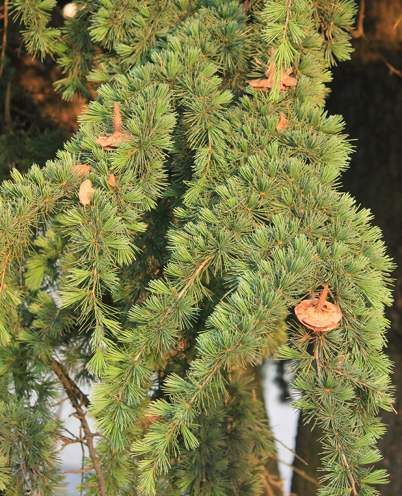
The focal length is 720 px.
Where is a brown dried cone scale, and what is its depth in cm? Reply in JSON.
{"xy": [115, 135], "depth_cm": 88.2}
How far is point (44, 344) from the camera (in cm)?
111.5
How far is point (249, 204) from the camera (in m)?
0.883
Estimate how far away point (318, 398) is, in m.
0.809
